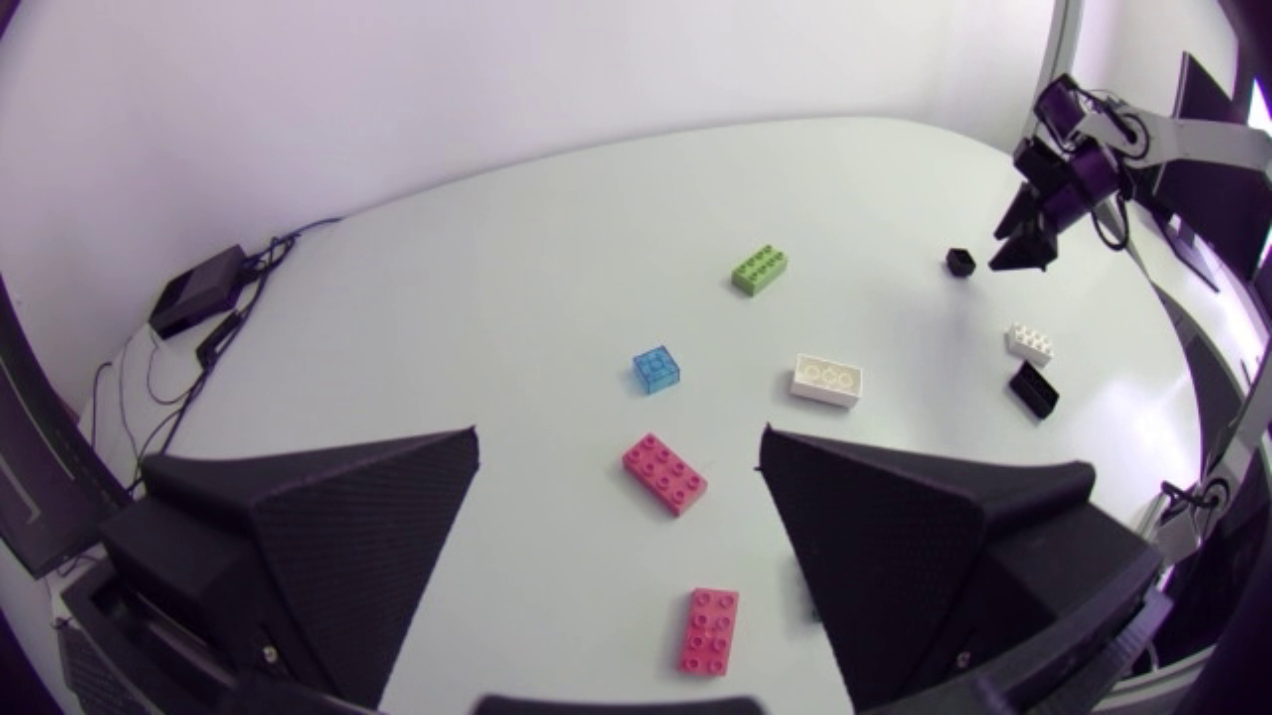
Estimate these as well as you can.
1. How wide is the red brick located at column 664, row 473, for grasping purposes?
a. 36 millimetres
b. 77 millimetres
a. 36 millimetres
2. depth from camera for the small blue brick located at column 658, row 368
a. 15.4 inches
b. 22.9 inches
a. 15.4 inches
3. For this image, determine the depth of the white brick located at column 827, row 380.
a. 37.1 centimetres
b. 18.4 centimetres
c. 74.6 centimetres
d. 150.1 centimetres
a. 37.1 centimetres
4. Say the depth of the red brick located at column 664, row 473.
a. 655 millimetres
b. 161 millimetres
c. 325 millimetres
c. 325 millimetres
